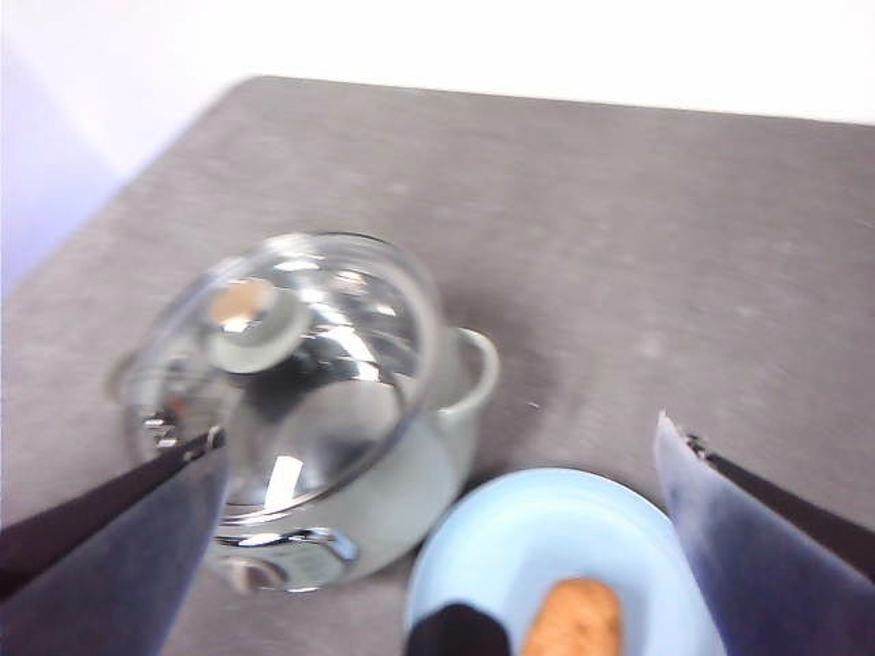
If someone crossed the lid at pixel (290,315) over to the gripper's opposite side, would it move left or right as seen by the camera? right
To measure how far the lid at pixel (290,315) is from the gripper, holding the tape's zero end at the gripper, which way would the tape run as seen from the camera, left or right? left
